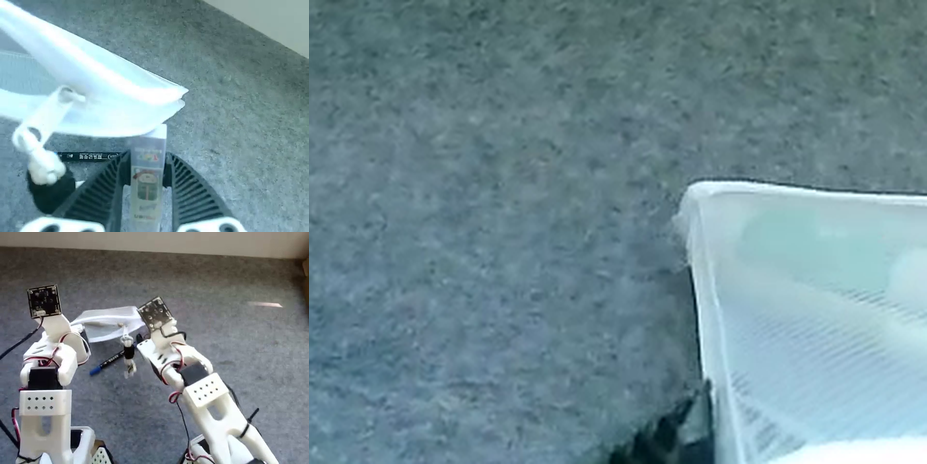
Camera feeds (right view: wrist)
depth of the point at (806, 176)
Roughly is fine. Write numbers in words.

Three hundred twenty-five millimetres.

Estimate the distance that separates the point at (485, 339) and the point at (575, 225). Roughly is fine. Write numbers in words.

Forty-nine millimetres.

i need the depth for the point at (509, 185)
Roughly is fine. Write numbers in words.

Three hundred twenty-six millimetres.

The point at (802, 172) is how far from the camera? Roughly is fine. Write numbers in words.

Three hundred twenty-seven millimetres.

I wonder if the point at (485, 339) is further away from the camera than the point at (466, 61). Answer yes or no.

No.

